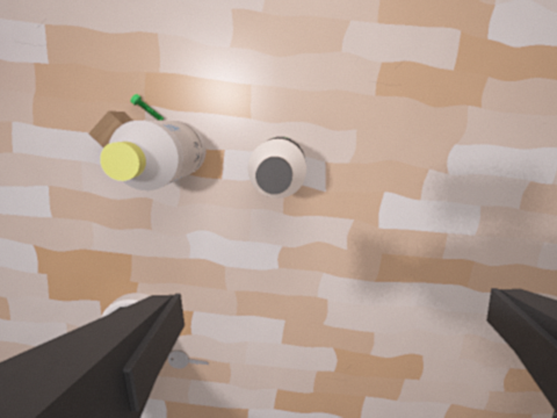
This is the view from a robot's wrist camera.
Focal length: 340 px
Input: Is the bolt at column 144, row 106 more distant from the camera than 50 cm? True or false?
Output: False
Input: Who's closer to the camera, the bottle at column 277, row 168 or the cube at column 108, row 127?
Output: bottle
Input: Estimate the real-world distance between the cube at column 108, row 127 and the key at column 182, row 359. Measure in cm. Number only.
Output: 31.1
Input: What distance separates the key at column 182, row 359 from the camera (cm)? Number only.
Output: 47.2
